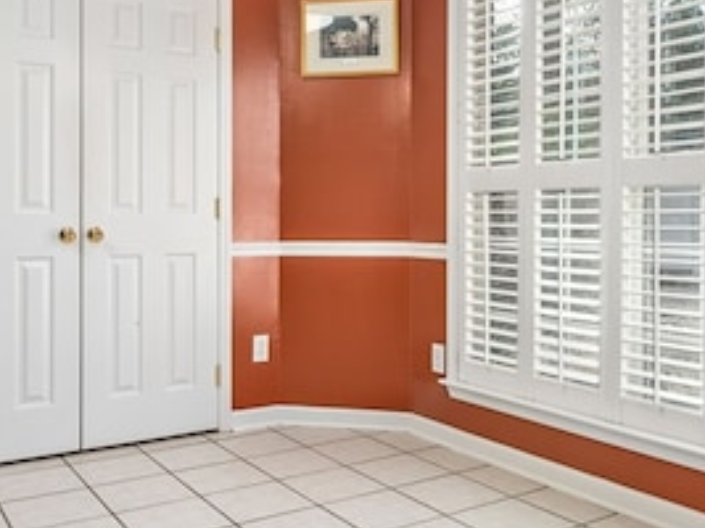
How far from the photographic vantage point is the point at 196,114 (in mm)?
3706

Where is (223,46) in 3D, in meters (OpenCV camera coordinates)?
(-0.64, -1.08, 3.75)

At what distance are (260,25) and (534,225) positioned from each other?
1.76 meters

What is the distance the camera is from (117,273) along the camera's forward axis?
140 inches

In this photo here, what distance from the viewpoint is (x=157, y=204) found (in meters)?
3.63

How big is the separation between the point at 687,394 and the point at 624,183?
0.74 metres

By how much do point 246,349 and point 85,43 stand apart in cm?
164

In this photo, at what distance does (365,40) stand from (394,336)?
149 centimetres

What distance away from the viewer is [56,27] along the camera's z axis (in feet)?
11.0

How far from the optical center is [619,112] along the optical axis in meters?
2.73

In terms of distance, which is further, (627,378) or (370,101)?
(370,101)

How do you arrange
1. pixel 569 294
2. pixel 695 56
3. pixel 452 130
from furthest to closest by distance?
pixel 452 130, pixel 569 294, pixel 695 56

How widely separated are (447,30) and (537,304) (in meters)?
1.35

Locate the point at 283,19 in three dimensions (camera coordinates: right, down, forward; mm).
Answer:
(-352, -1252, 3893)

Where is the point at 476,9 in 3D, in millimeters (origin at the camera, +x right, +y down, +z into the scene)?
(551, -1138, 3394)

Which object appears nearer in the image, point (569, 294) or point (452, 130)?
point (569, 294)

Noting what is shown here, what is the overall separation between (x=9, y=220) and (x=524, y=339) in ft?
7.28

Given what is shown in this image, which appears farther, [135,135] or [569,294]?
[135,135]

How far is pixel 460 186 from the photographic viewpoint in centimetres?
350

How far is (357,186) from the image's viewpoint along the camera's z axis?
3905 mm

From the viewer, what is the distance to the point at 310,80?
390 centimetres

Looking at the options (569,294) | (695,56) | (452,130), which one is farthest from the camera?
(452,130)

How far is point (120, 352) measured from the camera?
3.58 m
